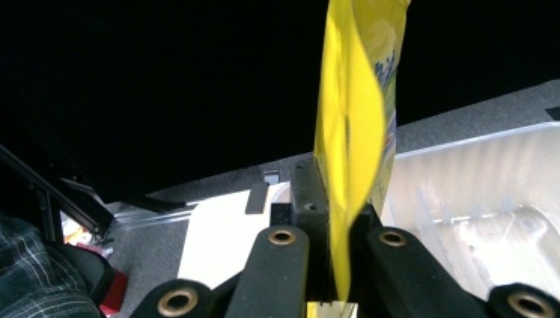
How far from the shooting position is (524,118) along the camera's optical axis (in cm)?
110.1

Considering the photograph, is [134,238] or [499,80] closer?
[499,80]

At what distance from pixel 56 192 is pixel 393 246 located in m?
1.35

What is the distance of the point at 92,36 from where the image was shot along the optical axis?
0.86 metres

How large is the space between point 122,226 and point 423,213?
1.31m

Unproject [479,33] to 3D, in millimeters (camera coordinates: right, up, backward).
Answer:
(516, 323, -832)

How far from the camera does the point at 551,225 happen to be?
0.887ft

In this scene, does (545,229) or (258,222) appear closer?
(545,229)

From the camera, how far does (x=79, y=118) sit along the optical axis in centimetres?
102.4

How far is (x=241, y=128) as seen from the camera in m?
1.03

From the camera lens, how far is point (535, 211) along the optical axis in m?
0.28

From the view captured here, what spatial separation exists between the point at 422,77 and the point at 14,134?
4.112 feet

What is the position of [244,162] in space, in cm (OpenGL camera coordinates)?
(-11.9, -1.0, -111.9)

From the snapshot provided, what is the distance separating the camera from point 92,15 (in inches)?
32.67

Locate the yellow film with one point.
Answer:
[351, 130]

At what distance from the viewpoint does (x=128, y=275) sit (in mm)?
1155

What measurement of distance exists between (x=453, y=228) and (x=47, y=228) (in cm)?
131.0
